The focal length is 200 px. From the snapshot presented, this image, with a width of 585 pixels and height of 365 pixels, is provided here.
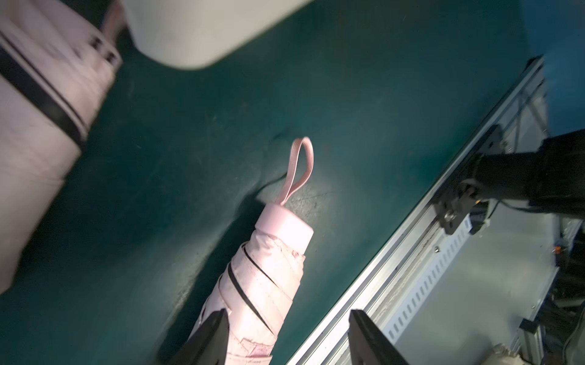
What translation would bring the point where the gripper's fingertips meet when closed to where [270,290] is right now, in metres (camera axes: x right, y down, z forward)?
(-0.014, 0.013, 0.056)

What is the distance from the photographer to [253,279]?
0.146m

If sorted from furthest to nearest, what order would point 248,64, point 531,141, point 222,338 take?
1. point 531,141
2. point 248,64
3. point 222,338

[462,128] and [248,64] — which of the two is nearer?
[248,64]

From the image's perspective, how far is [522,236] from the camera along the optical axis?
1.477ft

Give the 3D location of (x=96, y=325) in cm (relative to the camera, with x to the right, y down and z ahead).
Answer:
(-13.0, 7.9, 13.7)

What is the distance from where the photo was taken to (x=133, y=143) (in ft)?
0.440

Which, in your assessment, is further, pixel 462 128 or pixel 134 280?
pixel 462 128

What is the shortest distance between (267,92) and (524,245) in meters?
0.646

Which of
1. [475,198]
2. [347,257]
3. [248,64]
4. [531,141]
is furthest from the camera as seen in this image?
[531,141]

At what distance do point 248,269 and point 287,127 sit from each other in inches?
4.54

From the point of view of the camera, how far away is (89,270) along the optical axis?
0.433 feet

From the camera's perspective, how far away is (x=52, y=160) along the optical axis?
9.9cm

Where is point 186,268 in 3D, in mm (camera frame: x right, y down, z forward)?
(-79, 51, 159)

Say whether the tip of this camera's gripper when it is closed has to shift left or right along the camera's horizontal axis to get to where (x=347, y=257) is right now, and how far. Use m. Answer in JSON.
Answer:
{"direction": "right", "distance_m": 0.067}

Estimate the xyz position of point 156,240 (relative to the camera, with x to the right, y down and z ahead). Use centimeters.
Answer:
(-9.5, 2.8, 14.7)

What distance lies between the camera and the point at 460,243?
33.4cm

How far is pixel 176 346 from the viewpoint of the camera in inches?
6.41

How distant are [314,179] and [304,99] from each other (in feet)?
0.226

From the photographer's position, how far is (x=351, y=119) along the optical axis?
8.35 inches

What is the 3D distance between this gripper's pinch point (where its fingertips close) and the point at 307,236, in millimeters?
79

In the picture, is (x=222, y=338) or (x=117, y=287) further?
(x=117, y=287)

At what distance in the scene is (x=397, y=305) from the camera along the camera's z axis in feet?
0.917

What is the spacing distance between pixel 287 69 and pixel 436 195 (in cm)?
25.9

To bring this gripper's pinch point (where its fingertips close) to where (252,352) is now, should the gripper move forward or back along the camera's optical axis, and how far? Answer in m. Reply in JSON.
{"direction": "forward", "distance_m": 0.047}

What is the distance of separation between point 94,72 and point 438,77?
0.348 meters

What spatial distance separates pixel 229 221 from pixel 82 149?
0.326ft
